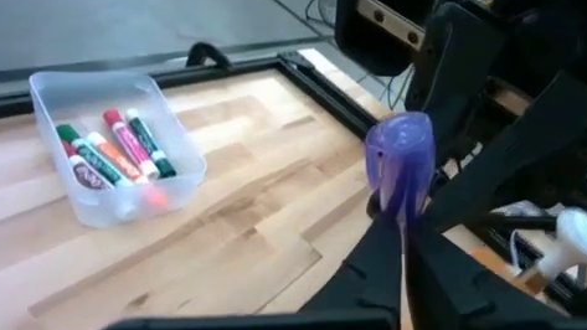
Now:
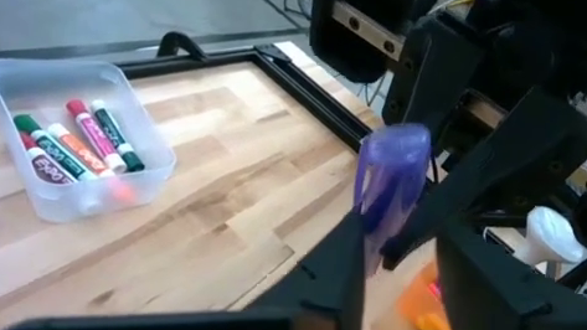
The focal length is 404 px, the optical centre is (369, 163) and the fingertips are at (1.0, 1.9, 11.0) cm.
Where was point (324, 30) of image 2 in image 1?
[349, 23]
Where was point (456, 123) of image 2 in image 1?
[480, 112]
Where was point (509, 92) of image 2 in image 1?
[534, 79]
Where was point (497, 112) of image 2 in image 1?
[523, 100]
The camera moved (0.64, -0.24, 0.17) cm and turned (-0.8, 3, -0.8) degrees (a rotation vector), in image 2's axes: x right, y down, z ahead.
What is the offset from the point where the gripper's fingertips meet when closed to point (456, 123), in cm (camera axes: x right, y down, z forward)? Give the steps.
Same point in image 1: (480, 112)
Lens distortion: too large to triangulate
Depth ≈ 18.2 cm
Right of the camera = (x - centre x) × depth / focal length = (456 - 369) × 18.2 / 404 = 3.9 cm
Down from the camera = (y - centre y) × depth / focal length = (123 - 163) × 18.2 / 404 = -1.8 cm
Offset = (right, down, depth) - fingertips = (3.9, -1.8, 18.2) - (1.0, 1.9, 11.0) = (2.9, -3.7, 7.2) cm
Between the fingers? no
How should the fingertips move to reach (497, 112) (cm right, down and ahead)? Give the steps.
Same point in image 1: (523, 100)
Lens distortion: too large to triangulate
Depth ≈ 16.5 cm
Right of the camera = (x - centre x) × depth / focal length = (497 - 369) × 16.5 / 404 = 5.2 cm
Down from the camera = (y - centre y) × depth / focal length = (112 - 163) × 16.5 / 404 = -2.1 cm
Offset = (right, down, depth) - fingertips = (5.2, -2.1, 16.5) - (1.0, 1.9, 11.0) = (4.2, -4.0, 5.5) cm
Between the fingers? no
